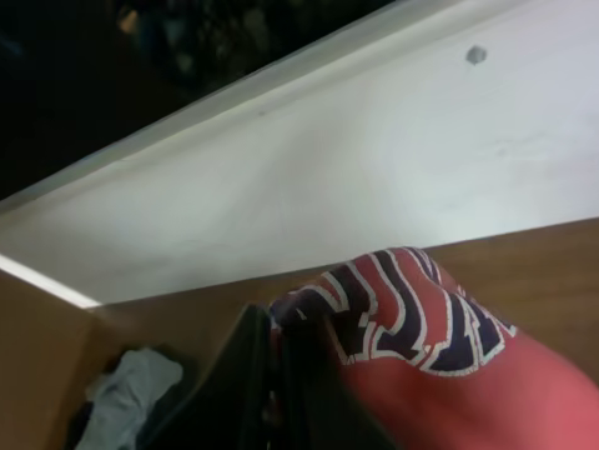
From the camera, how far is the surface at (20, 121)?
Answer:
Depth: 85.2cm.
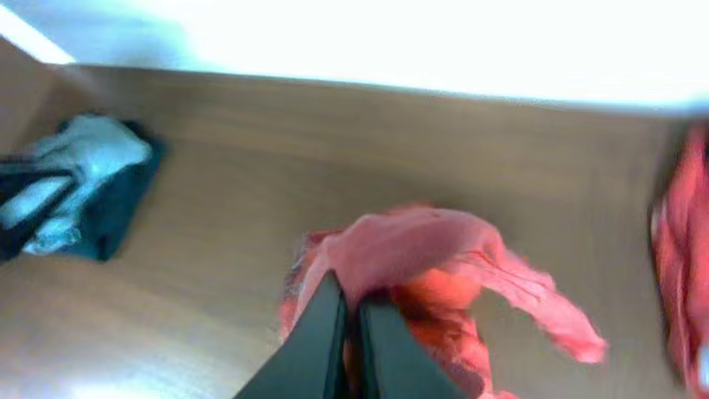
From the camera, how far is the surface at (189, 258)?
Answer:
Depth: 57.7cm.
